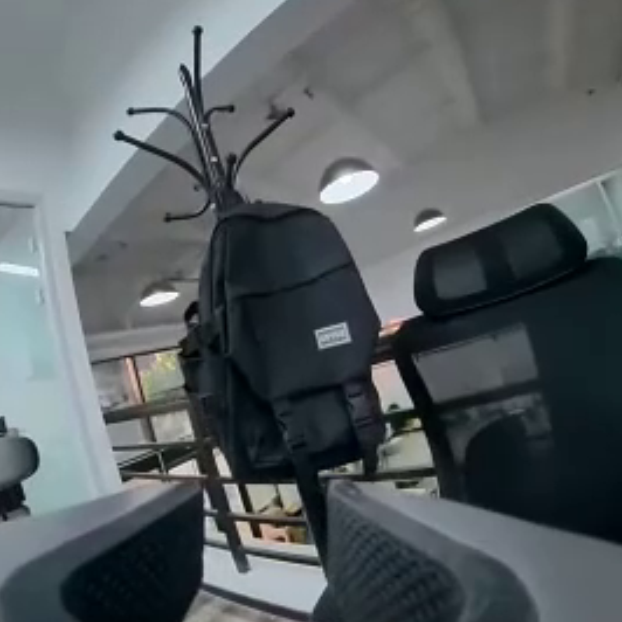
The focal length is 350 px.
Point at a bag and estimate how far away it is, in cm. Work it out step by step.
Pixel: (279, 351)
Edge pixels: (273, 205), (285, 478)
Apparent size = √((285 - 273)² + (478 - 205)²) = 273 px
Actual size ≈ 40.8 cm
Distance from the camera = focal length × actual size / apparent size = 350 × 40.8 / 273 = 52.3 cm
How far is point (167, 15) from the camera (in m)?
1.47
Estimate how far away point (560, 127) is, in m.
3.50
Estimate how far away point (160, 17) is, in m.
1.51
